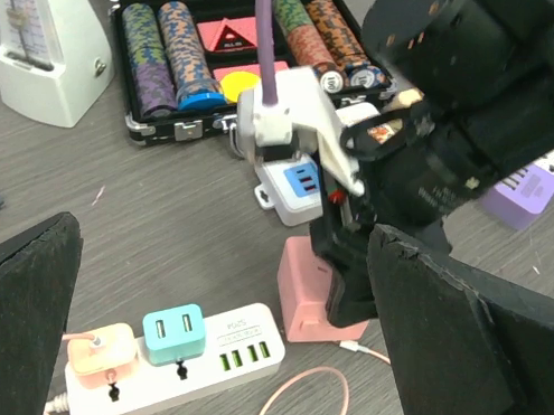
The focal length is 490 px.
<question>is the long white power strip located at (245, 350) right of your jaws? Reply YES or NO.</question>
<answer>YES</answer>
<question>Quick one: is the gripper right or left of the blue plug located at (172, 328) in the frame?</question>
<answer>right</answer>
